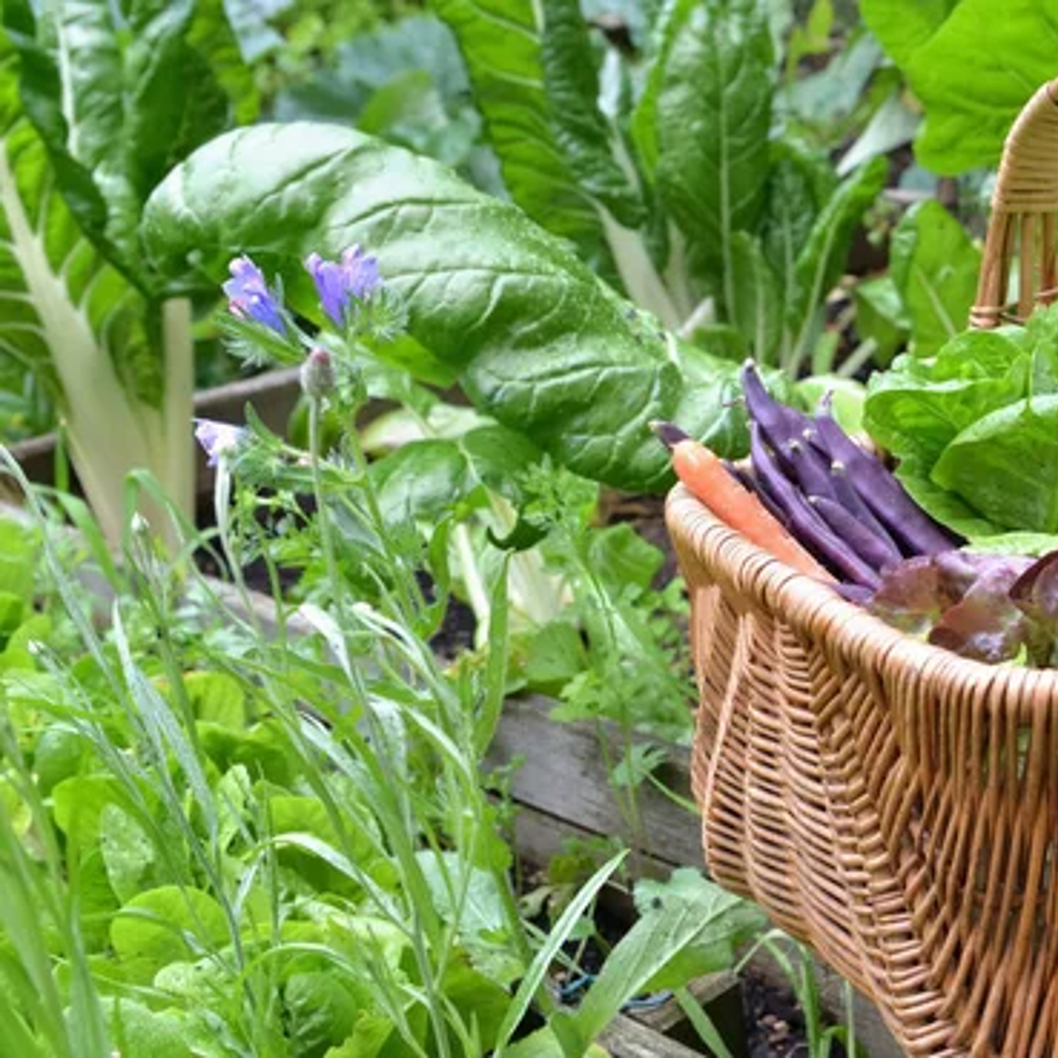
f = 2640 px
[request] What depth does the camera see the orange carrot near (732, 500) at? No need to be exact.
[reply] 1003mm
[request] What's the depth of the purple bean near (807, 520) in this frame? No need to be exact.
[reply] 1006mm
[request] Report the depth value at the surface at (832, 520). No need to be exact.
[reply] 1010mm
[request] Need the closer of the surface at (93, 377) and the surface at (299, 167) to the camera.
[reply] The surface at (299, 167)
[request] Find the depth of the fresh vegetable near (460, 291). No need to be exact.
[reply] 1198mm
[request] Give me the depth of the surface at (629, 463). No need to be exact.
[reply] 1203mm
